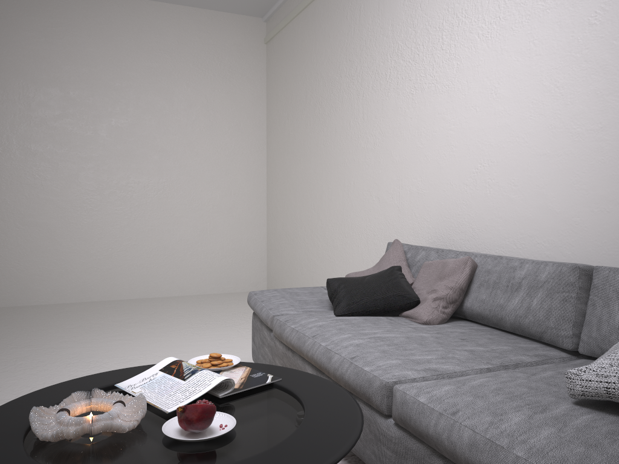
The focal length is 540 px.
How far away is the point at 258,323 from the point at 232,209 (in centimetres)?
354

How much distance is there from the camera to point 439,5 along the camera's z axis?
3.26m

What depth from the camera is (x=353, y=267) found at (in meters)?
4.35

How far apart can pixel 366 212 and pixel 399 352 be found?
7.60 feet

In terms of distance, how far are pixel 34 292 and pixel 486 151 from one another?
469 cm

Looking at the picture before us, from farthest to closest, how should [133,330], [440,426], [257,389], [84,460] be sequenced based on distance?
[133,330], [257,389], [440,426], [84,460]

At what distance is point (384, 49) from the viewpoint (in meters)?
3.85

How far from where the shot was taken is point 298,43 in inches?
211

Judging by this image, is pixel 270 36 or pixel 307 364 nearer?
pixel 307 364

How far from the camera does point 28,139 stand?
5326 millimetres

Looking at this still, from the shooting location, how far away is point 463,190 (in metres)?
3.08

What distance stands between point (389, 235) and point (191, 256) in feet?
9.80

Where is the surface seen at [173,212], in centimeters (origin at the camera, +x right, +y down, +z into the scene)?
(-174, -22, 594)

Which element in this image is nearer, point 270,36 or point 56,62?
point 56,62

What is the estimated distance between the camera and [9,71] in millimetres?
5237

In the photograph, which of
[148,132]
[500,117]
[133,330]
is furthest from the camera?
[148,132]

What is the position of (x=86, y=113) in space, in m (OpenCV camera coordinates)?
(-2.53, -1.23, 5.53)

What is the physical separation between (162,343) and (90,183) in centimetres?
252

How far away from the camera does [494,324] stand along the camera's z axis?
7.54 feet

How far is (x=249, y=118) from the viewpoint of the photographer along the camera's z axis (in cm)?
626

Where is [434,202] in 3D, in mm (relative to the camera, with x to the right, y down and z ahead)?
(646, -186, 3328)

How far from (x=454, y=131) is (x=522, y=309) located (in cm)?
135

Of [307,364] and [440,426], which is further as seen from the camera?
[307,364]
